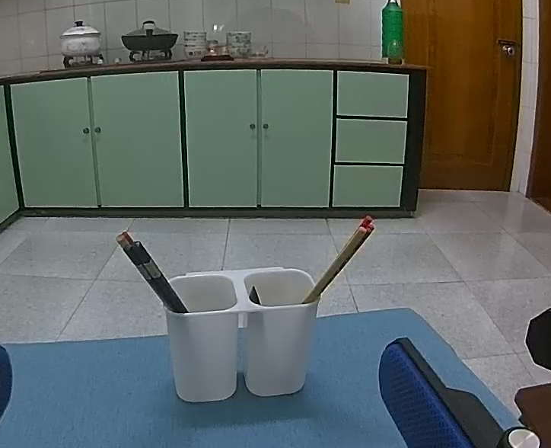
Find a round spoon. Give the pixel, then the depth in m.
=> I'd need a view that shows the round spoon, and this one doesn't.
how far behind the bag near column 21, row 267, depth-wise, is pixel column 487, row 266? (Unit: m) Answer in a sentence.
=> I can't find the bag in this picture.
